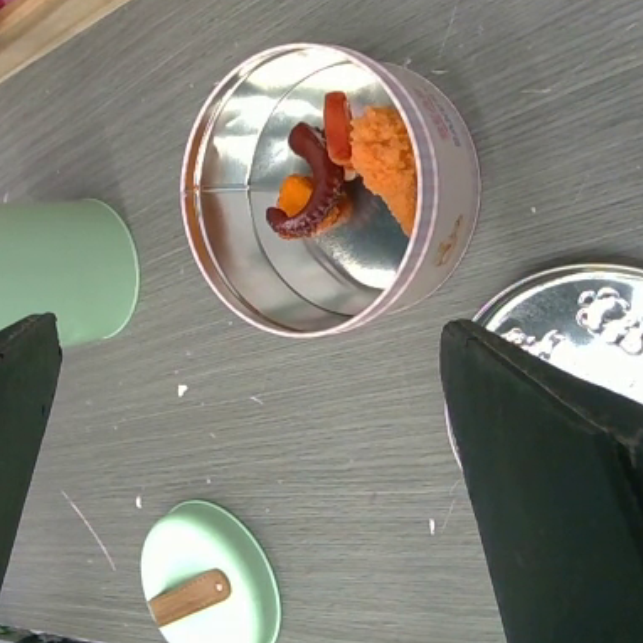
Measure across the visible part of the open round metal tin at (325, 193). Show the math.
Actual size ≈ 15.0 cm
Endpoints: (180, 177), (478, 210)
Size in the image = sqrt((478 - 180)^2 + (210 - 177)^2) = 300 px
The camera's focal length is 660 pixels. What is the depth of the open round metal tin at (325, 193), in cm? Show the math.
Depth = focal length * actual size / size in the image = 660 * 15.0 / 300 = 33.0 cm
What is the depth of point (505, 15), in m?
0.30
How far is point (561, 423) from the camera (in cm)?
9.1
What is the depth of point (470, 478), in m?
0.13
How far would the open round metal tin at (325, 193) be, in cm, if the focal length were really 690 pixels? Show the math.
Depth = focal length * actual size / size in the image = 690 * 15.0 / 300 = 34.5 cm
